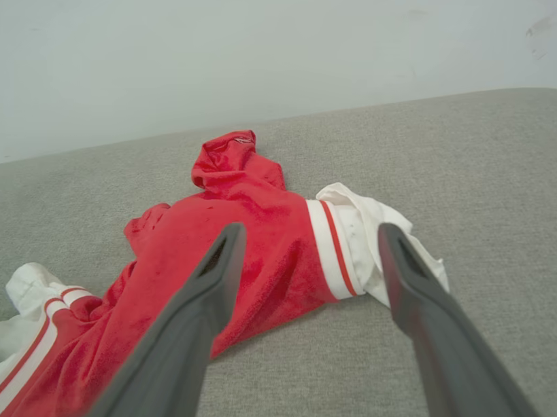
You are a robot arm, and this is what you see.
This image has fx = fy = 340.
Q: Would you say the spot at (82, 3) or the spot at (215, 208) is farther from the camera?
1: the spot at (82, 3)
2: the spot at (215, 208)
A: 1
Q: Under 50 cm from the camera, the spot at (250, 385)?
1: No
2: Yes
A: 2
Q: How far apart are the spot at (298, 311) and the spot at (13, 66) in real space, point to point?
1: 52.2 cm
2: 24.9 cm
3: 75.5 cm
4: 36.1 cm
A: 3
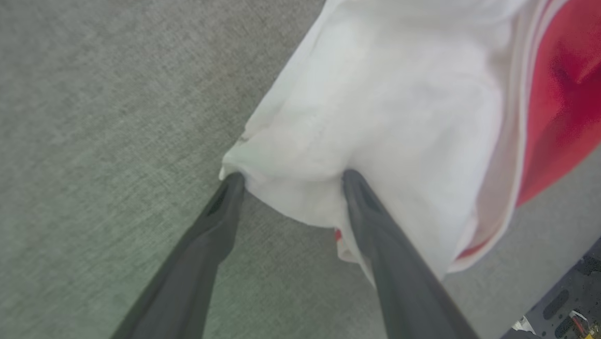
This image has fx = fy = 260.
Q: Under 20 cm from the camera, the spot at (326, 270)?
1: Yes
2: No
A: 1
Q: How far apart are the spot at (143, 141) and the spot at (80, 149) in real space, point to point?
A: 2.1 cm
